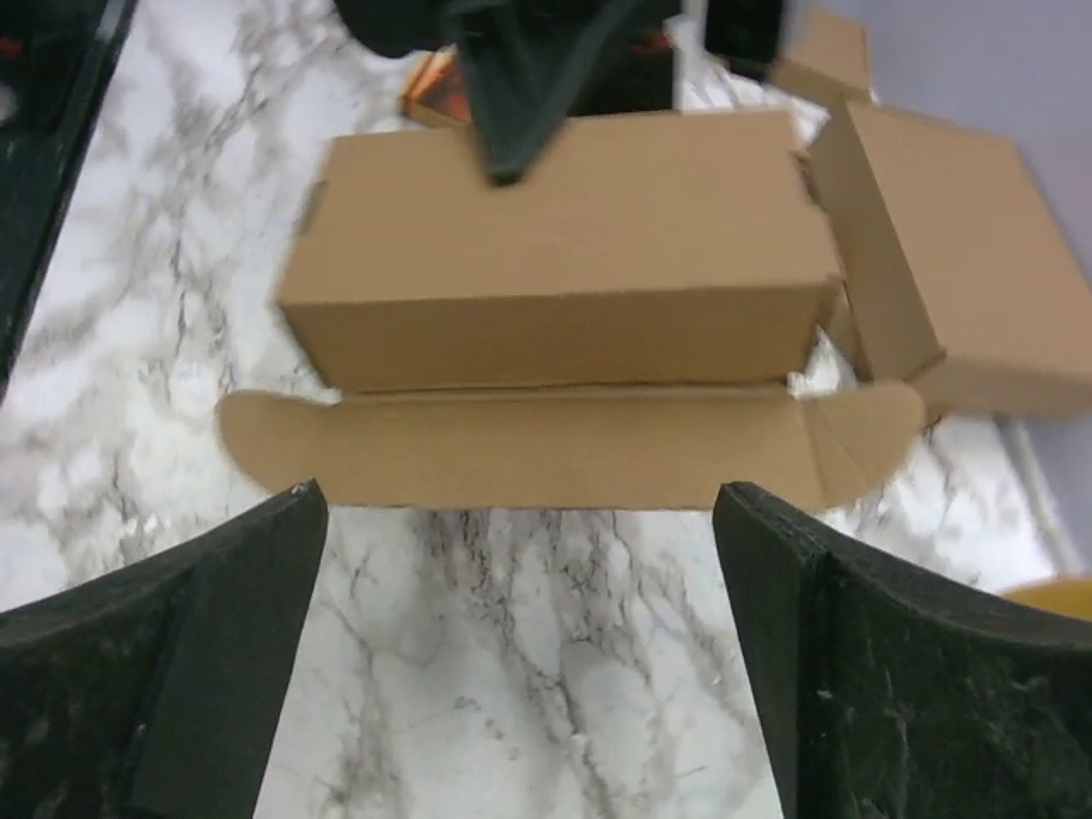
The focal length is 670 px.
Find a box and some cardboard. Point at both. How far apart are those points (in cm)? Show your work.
Box: pixel (661, 255), depth ≈ 21.1 cm
Cardboard: pixel (968, 290), depth ≈ 48.6 cm
Offset in the image plane ≈ 27.4 cm
Depth offset = 48.6 - 21.1 = 27.5 cm
Straight-line distance = sqrt(offset in the image plane^2 + depth offset^2) = sqrt(27.4^2 + 27.5^2) = 38.8 cm
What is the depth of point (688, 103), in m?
0.66
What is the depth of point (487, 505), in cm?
21.7
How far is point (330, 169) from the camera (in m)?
0.25
